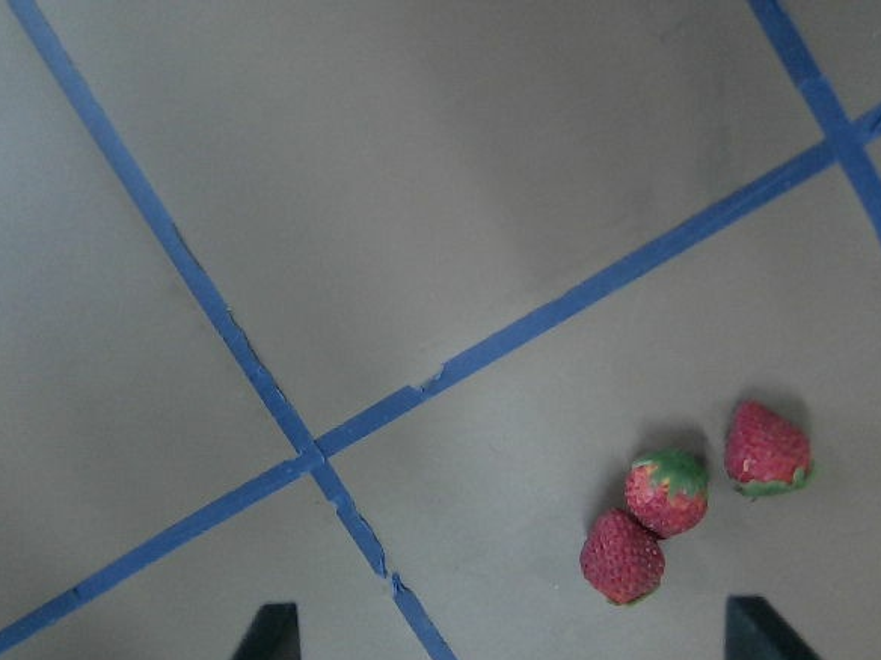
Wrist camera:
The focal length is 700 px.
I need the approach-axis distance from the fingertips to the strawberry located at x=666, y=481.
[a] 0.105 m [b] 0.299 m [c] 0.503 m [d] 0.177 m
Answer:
[a] 0.105 m
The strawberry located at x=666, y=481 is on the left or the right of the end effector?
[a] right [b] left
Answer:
[a] right
